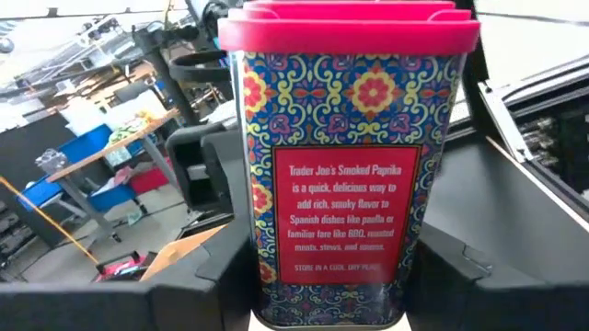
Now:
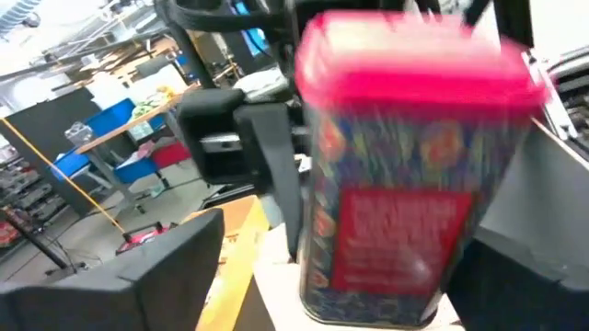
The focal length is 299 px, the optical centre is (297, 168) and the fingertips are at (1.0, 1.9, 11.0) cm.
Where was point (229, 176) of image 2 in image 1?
[210, 203]
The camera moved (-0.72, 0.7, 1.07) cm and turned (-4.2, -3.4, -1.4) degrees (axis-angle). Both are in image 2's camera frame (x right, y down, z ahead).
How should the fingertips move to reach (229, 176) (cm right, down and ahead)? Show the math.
Same point in image 1: (210, 203)
Lens distortion: small
Corrected for the turn = (210, 203) rotated by (4.2, 3.4, 1.4) degrees = (229, 179)
Disparity in y = 179 − 176 = 3 px, too small to triangulate
Depth by eye ≈ 19.3 cm
Right of the camera = (x − centre x) × depth / focal length = (229 − 297) × 19.3 / 299 = -4.4 cm
Down from the camera = (y − centre y) × depth / focal length = (176 − 168) × 19.3 / 299 = 0.5 cm
Offset = (right, down, depth) − fingertips = (-4.4, 0.5, 19.3) − (1.0, 1.9, 11.0) = (-5.4, -1.4, 8.3) cm
Between the fingers? no
